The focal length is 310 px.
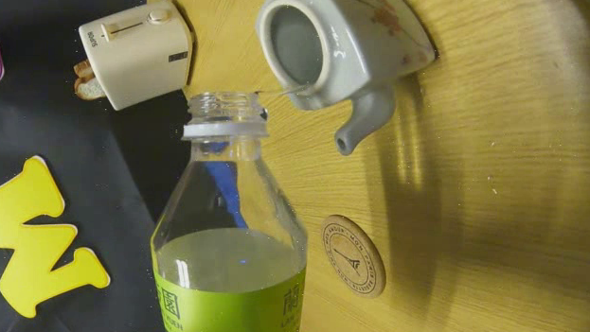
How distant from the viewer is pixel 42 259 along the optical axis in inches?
16.90

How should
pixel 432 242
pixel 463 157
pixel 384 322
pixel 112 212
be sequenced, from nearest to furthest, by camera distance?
pixel 463 157, pixel 432 242, pixel 384 322, pixel 112 212

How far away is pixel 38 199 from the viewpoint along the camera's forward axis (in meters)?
0.44

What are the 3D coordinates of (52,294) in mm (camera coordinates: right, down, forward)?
(-507, 293, 431)

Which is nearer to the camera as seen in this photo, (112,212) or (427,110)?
(427,110)

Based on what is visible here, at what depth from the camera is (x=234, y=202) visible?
0.312 ft

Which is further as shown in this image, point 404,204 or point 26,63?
point 26,63

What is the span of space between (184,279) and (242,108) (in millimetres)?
68

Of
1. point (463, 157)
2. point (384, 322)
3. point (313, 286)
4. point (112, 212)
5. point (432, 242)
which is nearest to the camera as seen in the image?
point (463, 157)

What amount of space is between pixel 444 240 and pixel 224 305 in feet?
0.51

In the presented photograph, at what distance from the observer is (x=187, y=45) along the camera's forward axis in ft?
1.25

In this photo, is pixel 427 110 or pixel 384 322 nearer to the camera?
pixel 427 110

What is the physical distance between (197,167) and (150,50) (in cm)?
35.0

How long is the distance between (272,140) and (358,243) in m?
0.16

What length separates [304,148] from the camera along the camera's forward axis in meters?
0.29

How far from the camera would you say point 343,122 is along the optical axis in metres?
0.23

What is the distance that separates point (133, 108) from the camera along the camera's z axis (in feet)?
1.76

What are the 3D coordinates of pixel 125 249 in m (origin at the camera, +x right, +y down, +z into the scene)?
(-0.332, 0.179, 0.506)

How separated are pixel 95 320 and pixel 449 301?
67.5cm

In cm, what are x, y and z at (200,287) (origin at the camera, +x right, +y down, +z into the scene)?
(-2.8, 4.2, 8.1)

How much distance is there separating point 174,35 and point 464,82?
0.37 m

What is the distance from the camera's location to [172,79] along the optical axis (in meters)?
0.46

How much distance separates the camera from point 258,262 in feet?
0.29
